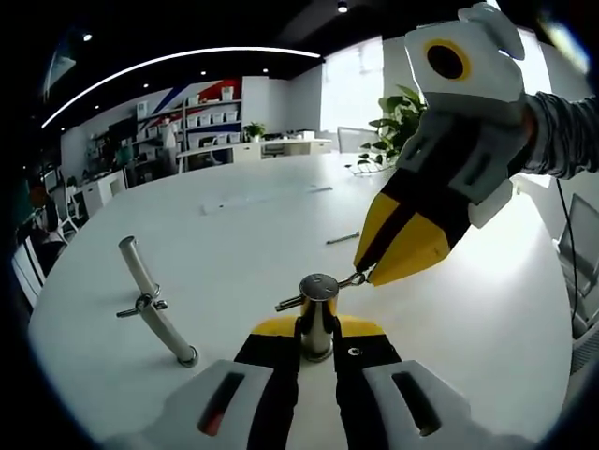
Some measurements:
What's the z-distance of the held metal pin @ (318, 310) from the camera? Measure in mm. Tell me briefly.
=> 92 millimetres, roughly.
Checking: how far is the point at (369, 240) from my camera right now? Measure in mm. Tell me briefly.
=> Somewhere near 110 millimetres.
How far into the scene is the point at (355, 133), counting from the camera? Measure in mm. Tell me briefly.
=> Looks like 1548 millimetres.
